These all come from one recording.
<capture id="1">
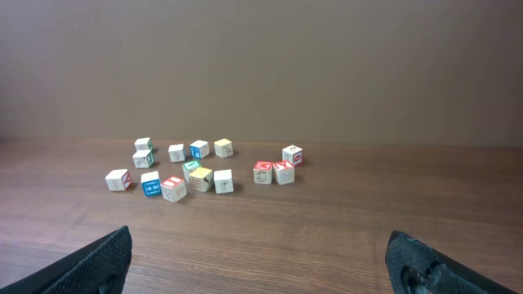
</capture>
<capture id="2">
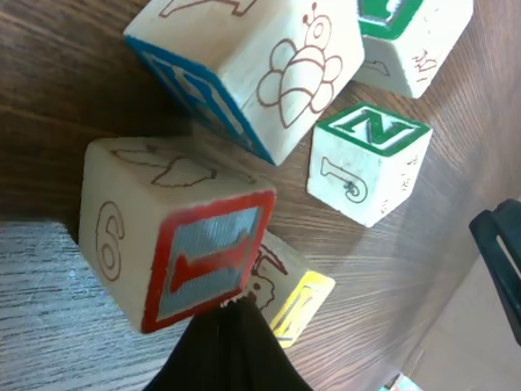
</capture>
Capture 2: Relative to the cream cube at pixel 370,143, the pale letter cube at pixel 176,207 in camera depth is closer.
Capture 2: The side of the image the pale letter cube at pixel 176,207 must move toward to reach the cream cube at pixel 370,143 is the right.
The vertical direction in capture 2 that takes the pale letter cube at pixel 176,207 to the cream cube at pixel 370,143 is up.
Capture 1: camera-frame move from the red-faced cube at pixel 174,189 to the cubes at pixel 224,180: 3.2 inches to the right, 0.6 inches up and 0.5 inches forward
